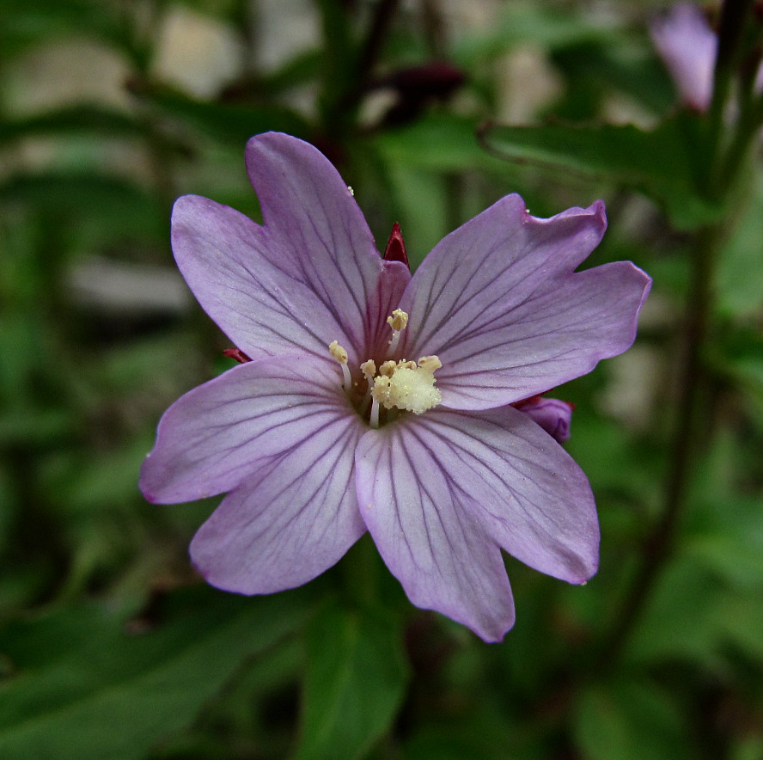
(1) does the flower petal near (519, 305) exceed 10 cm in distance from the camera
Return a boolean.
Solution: False
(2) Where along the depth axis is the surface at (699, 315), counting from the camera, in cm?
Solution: Approximately 6.8 cm
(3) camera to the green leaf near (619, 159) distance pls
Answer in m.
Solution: Approximately 0.063 m
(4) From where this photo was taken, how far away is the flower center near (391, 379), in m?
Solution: Approximately 0.057 m
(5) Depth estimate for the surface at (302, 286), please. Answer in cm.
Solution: Approximately 5.6 cm
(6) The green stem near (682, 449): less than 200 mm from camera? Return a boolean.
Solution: True
